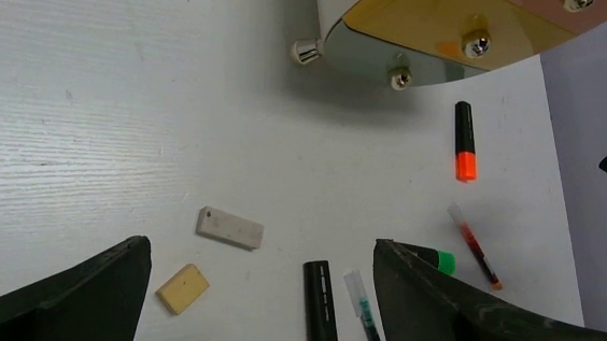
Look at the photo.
Query: So how far away from us is the white eraser in this picture?
1) 71 cm
2) 33 cm
3) 49 cm
Result: 2) 33 cm
Query: What's the range from the camera to the pink-ended black marker at (322, 335)?
1) 60 cm
2) 37 cm
Result: 2) 37 cm
Query: Should the hand be moved left or right to match up with the white eraser?
1) left
2) right
Result: 1) left
Query: How much lateral travel brings the tool tip in line with the pink-ended black marker at (322, 335)?
1) 5 cm to the right
2) 5 cm to the left
Result: 1) 5 cm to the right
